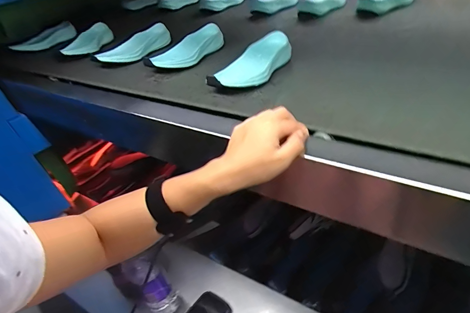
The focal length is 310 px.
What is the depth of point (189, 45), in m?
0.653
